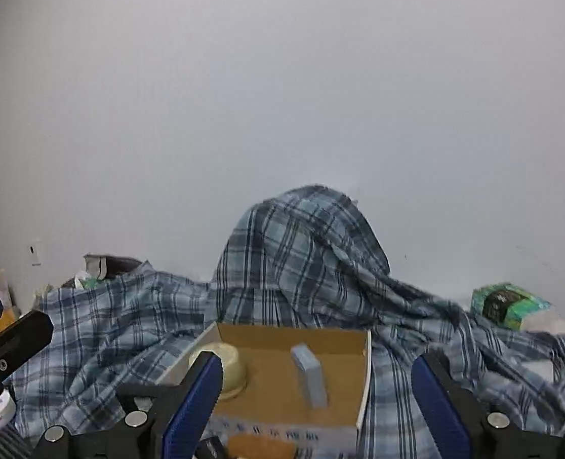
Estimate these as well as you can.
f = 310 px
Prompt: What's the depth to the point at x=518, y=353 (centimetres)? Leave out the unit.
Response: 31.6

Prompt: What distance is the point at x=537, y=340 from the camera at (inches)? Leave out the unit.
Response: 12.5

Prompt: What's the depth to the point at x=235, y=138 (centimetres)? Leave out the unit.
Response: 60.0

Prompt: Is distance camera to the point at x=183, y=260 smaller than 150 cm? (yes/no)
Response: yes

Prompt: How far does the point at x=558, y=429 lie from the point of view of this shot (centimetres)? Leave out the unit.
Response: 16.2

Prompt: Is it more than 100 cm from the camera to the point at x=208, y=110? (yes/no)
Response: no

